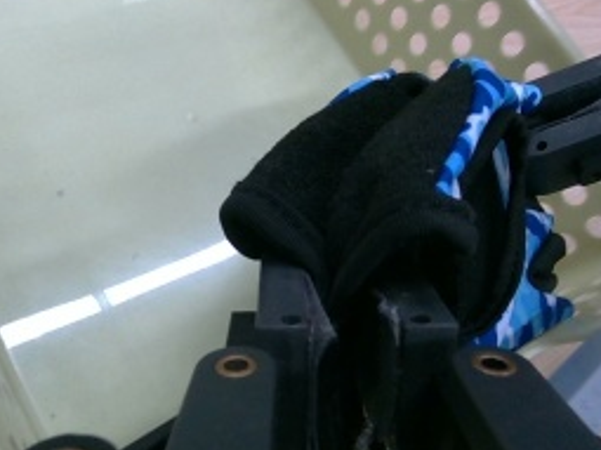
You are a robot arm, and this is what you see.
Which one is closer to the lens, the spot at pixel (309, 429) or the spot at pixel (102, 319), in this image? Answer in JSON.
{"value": "spot at pixel (309, 429)"}

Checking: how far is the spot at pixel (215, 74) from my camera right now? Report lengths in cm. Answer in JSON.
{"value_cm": 22.5}

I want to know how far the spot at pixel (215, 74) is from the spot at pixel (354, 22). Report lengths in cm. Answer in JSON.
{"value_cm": 7.7}

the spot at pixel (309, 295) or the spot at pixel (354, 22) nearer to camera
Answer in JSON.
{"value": "spot at pixel (309, 295)"}

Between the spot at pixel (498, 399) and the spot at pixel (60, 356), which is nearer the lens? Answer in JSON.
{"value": "spot at pixel (498, 399)"}

